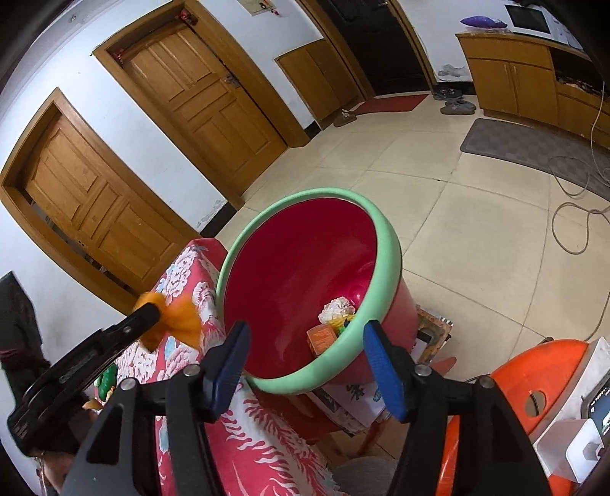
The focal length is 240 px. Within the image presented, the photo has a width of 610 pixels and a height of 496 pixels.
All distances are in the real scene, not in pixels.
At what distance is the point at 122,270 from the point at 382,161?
7.559 ft

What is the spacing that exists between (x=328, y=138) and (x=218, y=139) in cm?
98.8

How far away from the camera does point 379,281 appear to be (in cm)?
16.6

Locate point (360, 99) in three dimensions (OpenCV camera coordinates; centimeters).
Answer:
(61.3, -187.7, 211.6)

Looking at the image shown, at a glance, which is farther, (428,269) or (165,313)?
(428,269)

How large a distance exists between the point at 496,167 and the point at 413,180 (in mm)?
441

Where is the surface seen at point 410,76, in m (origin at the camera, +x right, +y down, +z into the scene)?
(1.022, -1.848, 1.567)

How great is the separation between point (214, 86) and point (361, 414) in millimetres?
2416

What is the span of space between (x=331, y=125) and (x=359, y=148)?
2.812 feet

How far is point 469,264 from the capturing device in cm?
62.7

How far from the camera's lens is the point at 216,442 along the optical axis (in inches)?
5.69

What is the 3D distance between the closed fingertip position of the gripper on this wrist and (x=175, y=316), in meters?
0.13

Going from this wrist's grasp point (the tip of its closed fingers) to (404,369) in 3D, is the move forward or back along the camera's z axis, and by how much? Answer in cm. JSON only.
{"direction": "back", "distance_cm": 5.3}

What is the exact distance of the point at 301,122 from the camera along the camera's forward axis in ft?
6.35

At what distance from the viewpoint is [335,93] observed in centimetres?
194.3

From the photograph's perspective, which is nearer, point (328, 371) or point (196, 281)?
point (328, 371)

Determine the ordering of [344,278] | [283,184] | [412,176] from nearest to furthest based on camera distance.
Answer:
[344,278] → [412,176] → [283,184]

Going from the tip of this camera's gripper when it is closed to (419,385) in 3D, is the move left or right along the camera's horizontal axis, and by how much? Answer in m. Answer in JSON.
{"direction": "right", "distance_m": 0.039}

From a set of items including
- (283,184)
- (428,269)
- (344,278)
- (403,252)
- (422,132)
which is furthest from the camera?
(283,184)

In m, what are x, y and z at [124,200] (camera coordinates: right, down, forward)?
(-1.502, -0.539, 1.453)

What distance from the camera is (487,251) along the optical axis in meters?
0.61

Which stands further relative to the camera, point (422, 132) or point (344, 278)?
point (422, 132)

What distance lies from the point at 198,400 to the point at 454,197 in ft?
3.40

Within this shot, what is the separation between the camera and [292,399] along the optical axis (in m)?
0.41

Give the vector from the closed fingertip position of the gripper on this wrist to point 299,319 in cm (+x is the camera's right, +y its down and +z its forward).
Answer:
(-1.2, 6.6, 30.4)

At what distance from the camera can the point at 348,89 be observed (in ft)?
6.52

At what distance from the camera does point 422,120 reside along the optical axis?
1284mm
